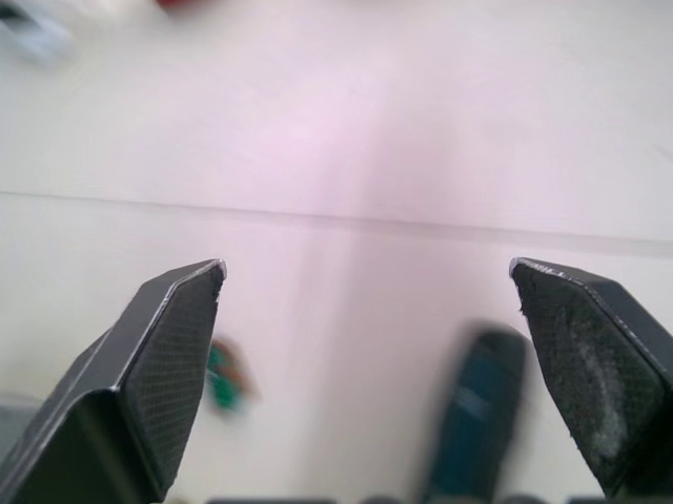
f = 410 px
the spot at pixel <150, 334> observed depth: 6 centimeters
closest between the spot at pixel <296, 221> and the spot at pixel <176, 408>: The spot at pixel <176, 408>
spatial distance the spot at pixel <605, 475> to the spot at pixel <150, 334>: 8 centimeters
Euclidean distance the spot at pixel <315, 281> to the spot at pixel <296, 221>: 4 centimeters
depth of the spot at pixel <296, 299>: 23 centimeters
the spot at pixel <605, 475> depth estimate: 7 centimeters
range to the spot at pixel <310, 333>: 22 centimeters
